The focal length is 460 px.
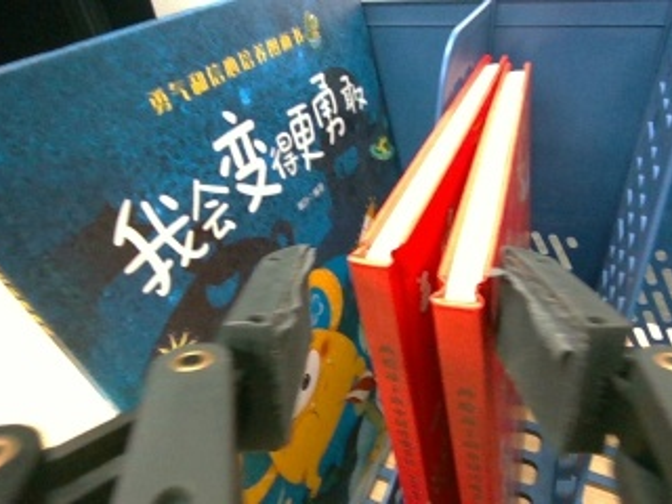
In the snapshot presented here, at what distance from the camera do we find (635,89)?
0.21 metres

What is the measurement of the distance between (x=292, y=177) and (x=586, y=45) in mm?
156

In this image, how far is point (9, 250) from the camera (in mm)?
121

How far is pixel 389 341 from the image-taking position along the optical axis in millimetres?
121

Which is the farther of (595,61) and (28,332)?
(28,332)

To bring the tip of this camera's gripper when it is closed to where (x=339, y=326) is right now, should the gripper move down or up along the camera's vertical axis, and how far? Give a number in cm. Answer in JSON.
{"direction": "down", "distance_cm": 3.3}

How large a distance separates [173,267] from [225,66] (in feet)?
0.26

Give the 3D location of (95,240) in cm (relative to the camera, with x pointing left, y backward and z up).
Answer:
(7.1, -13.9, 0.3)

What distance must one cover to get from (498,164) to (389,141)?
150 millimetres

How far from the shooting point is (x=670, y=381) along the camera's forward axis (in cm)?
5.9

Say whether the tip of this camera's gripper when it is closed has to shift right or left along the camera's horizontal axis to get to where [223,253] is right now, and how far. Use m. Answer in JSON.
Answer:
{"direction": "left", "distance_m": 0.059}

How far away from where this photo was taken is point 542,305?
75 millimetres

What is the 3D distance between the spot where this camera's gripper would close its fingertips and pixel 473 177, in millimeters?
49

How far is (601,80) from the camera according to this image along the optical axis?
0.717ft

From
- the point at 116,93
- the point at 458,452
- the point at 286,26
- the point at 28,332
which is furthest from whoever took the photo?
the point at 28,332

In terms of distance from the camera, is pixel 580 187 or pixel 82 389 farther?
pixel 82 389

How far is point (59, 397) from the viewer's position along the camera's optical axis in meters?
0.41

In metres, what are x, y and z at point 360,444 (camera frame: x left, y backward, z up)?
(-0.016, -0.285, -0.121)

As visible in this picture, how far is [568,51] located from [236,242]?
185 mm

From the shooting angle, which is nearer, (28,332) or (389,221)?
(389,221)

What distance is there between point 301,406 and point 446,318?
0.535 ft

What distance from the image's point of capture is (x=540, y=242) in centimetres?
28.8

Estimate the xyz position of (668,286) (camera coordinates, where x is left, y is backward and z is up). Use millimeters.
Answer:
(-205, -267, -21)

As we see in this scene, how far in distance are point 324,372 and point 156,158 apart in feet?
0.47

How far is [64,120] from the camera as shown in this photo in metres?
0.13

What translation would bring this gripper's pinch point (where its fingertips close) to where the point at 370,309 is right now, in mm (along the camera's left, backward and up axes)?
(7, -6, -6)

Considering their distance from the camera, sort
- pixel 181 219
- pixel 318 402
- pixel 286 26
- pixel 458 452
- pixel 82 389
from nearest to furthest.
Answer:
pixel 458 452
pixel 181 219
pixel 286 26
pixel 318 402
pixel 82 389
